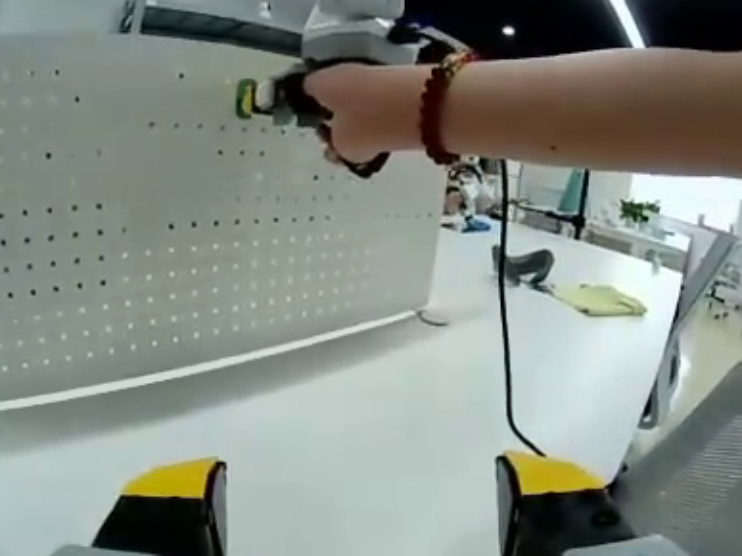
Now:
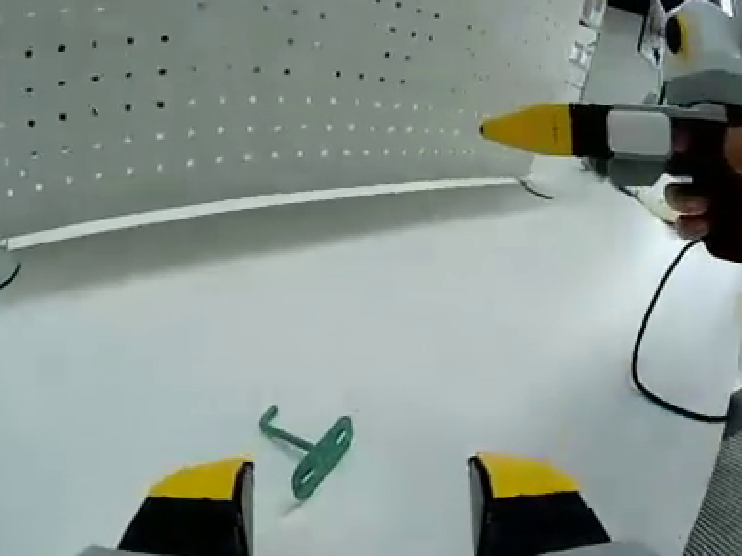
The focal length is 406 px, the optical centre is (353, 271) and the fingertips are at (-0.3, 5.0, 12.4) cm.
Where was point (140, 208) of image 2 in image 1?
[96, 380]
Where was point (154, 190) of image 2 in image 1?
[102, 367]
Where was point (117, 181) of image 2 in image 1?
[72, 361]
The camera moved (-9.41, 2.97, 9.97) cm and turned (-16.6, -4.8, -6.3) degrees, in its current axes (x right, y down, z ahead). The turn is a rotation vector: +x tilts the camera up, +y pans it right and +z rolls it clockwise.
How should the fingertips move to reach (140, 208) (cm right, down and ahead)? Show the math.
In image 1: (96, 380)
Lens distortion: too large to triangulate
Depth ≈ 30.2 cm
Right of the camera ≈ -17.7 cm
Down from the camera ≈ -5.3 cm
Offset = (right, down, depth) - fingertips = (-17.7, -5.3, 30.2) - (-0.3, 5.0, 12.4) = (-17.4, -10.3, 17.8) cm
If I closed now, would that point be between the fingertips? no
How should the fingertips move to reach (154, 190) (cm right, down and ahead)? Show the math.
In image 1: (102, 367)
Lens distortion: too large to triangulate
Depth ≈ 30.1 cm
Right of the camera ≈ -16.4 cm
Down from the camera ≈ -6.6 cm
Offset = (right, down, depth) - fingertips = (-16.4, -6.6, 30.1) - (-0.3, 5.0, 12.4) = (-16.1, -11.6, 17.7) cm
If I closed now, would that point be between the fingertips? no
